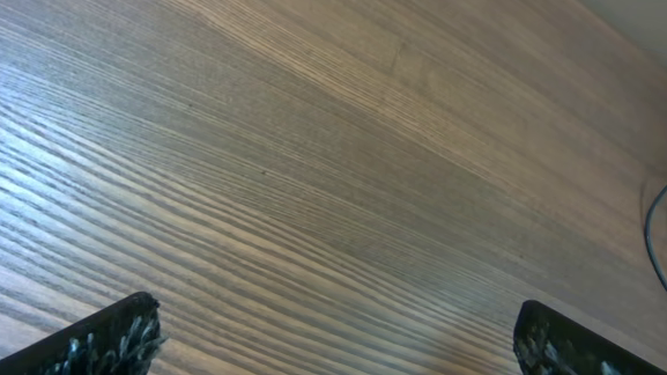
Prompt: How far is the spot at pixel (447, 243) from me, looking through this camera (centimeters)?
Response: That's 31.2 cm.

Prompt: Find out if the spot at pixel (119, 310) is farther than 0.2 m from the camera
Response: No.

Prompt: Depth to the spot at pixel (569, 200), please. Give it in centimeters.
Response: It's 39.5 cm away.

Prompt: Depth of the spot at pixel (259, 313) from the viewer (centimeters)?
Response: About 23.7 cm.

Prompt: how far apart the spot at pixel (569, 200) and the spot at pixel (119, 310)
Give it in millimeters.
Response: Approximately 434 mm.

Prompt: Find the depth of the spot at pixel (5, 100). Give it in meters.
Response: Somewhere near 0.217 m.

